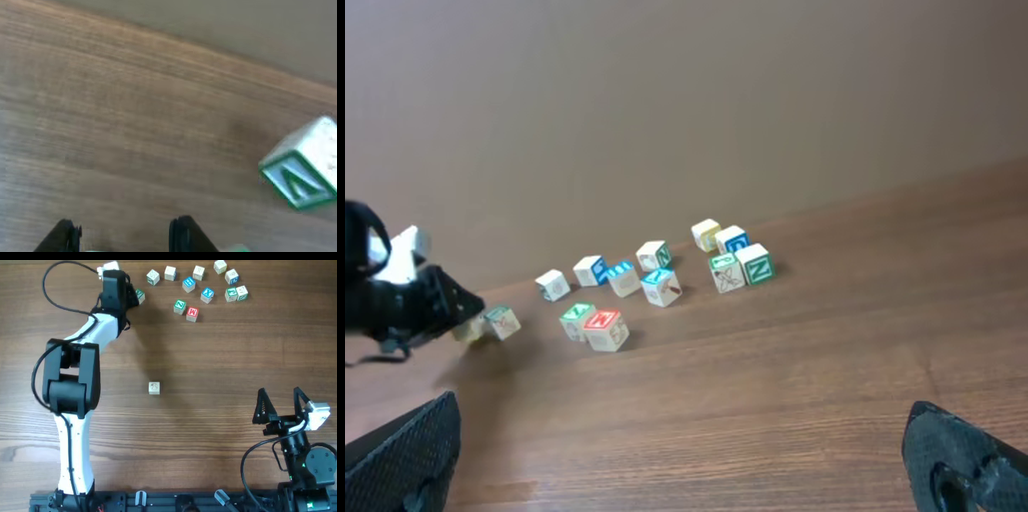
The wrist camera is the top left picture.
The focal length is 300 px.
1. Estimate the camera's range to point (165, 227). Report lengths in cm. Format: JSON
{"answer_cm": 14}
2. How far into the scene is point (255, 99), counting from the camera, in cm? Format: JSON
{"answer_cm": 19}
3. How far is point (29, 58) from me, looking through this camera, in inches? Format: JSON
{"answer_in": 6}
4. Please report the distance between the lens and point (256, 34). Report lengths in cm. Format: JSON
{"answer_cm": 19}
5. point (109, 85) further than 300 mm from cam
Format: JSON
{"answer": false}
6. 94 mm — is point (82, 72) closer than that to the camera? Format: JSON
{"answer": false}
